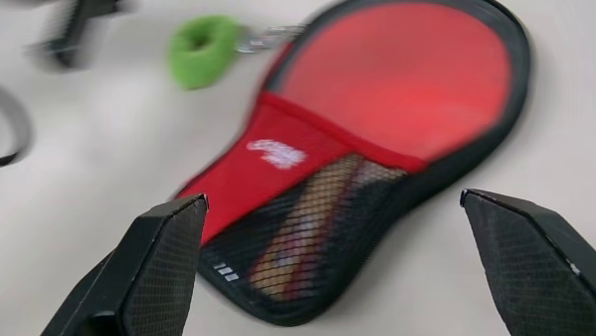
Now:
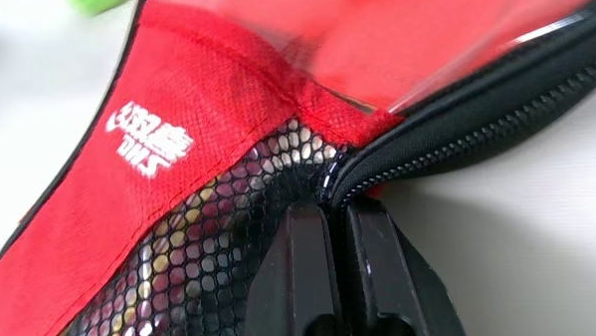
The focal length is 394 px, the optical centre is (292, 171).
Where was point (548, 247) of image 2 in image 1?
[455, 219]
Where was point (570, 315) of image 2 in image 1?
[459, 242]
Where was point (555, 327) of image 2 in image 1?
[453, 245]
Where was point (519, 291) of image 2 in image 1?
[443, 232]
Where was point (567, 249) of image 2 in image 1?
[461, 221]
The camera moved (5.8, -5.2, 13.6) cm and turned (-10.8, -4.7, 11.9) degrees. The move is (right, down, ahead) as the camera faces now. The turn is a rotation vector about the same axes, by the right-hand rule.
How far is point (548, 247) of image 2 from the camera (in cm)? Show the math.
In image 1: (455, 219)
Lens distortion: small
Without the rotation = (455, 219) rotated by (10.8, 4.7, -11.9) degrees = (494, 106)
Shift in y = 106 - 247 = -141 px
Pixels from centre = 106 - 171 = -65 px
Depth = (focal length * move down - pixels from centre * move ahead) / shift = (394 * (-5.2) - (-65) * 13.6) / (-141) = (-2048.8 - (-884)) / (-141) = -1164.8 / (-141) = 8.3 cm
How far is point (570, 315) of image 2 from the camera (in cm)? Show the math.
In image 1: (459, 242)
Lens distortion: small
Without the rotation = (459, 242) rotated by (10.8, 4.7, -11.9) degrees = (501, 128)
Shift in y = 128 - 315 = -187 px
Pixels from centre = 128 - 171 = -43 px
Depth = (focal length * move down - pixels from centre * move ahead) / shift = (394 * (-5.2) - (-43) * 13.6) / (-187) = (-2048.8 - (-584.8)) / (-187) = -1464 / (-187) = 7.8 cm
